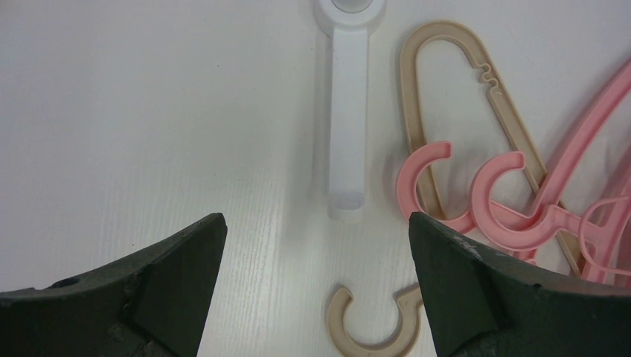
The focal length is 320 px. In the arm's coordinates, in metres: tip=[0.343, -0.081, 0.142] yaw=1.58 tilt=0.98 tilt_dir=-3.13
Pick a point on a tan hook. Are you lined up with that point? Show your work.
Tan hook: at (340, 338)
Where the gripper would land, going straight down: (317, 215)
Error right in the image ≈ 0.018 m
Error up in the image ≈ -0.104 m
Image right, in the arm's axes = (cos(yaw), sin(yaw)) = (cos(1.58), sin(1.58)) = (-0.009, 1.000)
Image up, in the arm's axes = (-sin(yaw), cos(yaw)) = (-1.000, -0.009)
Move = error right · image right + error up · image up = 0.018 · (-0.009, 1.000) + (-0.104) · (-1.000, -0.009) = (0.104, 0.019) m
New position = tip + move = (0.343, -0.081) + (0.104, 0.019) = (0.447, -0.062) m
Distance to move = √(0.104² + 0.019²) = 0.106 m
Lined up (within 0.02 m)? 0.106 ≥ 0.02, so no
